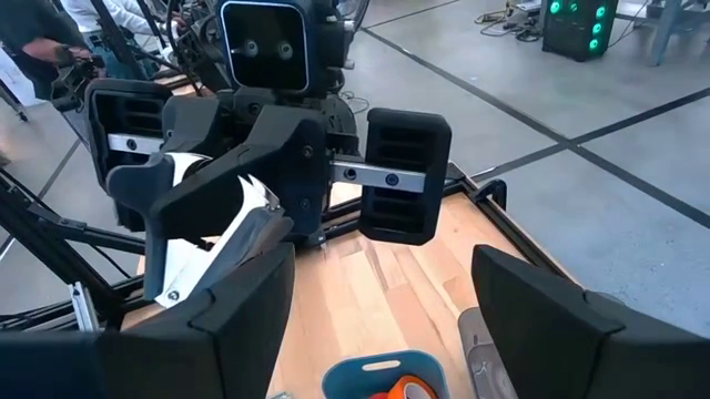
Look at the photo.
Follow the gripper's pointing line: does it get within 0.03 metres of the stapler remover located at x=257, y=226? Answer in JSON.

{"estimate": false}

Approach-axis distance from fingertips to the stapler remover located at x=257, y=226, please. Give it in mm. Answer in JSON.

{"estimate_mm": 33}

